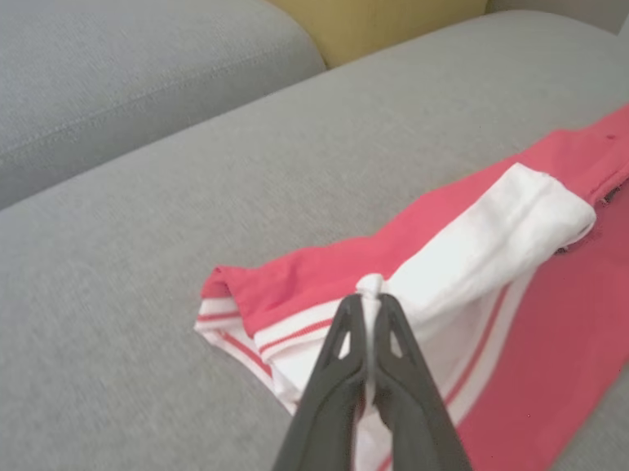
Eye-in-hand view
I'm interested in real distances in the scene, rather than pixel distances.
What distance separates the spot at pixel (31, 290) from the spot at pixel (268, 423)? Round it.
About 0.16 metres.
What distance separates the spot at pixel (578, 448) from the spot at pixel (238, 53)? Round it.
About 0.52 metres.
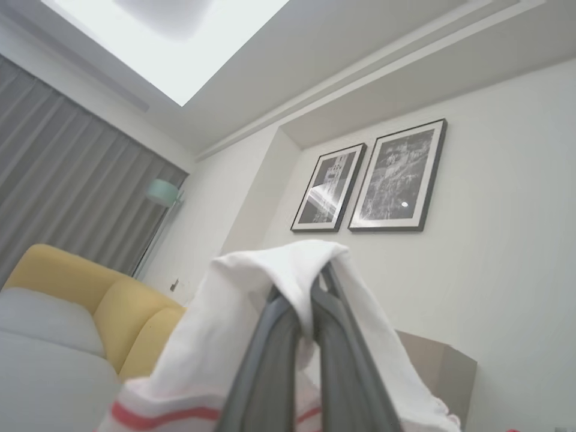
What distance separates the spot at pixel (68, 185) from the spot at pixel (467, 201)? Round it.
About 3.65 metres.
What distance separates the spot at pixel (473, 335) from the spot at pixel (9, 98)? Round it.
About 4.18 metres.
